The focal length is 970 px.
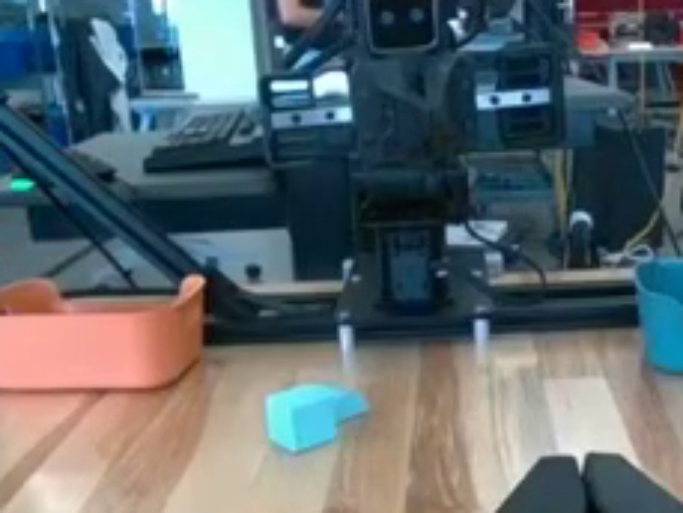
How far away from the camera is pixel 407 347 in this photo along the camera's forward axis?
769 mm

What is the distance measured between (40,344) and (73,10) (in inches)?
143.83

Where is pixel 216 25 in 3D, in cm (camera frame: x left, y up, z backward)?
(46.6, 89.3, -395.0)

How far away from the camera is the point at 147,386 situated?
71.6cm

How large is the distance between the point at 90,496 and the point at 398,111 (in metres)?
0.292

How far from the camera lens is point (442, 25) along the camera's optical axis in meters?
0.616

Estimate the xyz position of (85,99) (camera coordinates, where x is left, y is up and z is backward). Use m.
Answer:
(0.991, 0.609, -4.065)

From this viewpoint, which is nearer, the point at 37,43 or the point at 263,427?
the point at 263,427

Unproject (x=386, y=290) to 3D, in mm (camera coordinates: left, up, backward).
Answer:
(-39, -29, -795)

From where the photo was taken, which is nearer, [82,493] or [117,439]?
[82,493]

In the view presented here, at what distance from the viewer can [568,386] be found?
25.69 inches

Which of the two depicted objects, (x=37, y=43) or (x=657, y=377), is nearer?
(x=657, y=377)

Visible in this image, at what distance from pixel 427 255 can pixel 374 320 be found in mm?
69

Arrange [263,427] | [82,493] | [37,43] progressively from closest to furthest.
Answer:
[82,493]
[263,427]
[37,43]

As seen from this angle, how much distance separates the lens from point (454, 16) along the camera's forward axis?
62.7cm

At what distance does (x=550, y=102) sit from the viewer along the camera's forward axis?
0.626 m

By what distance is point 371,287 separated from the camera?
2.732 feet

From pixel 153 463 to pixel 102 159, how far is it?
0.826 meters

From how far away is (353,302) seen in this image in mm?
808

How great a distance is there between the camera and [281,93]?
123.3 centimetres

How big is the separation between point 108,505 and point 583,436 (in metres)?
0.279

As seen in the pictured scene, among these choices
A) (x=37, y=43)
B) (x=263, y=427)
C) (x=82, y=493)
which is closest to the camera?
(x=82, y=493)

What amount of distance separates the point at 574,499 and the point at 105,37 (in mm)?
4213
